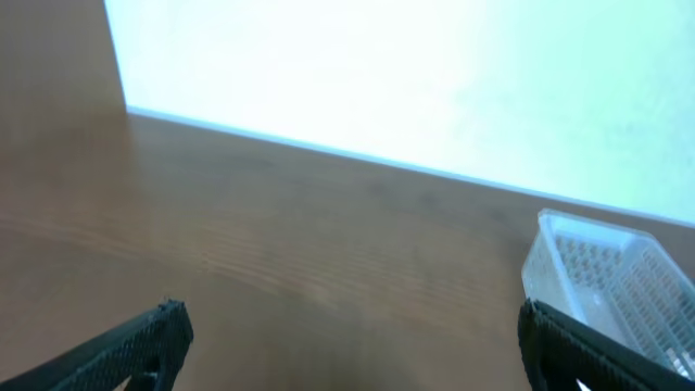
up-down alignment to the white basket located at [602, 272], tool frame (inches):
down 8
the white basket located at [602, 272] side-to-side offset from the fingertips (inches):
right 12
